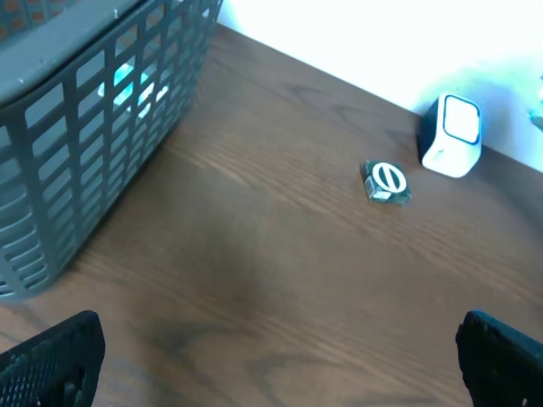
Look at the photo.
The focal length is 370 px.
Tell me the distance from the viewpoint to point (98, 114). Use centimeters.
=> 25.5 cm
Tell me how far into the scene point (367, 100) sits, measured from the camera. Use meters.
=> 0.699 m
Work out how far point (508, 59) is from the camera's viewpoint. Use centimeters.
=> 61.0 cm
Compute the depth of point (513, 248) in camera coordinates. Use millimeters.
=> 584 mm
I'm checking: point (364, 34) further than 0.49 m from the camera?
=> Yes
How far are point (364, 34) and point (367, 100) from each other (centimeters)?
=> 11.6 cm
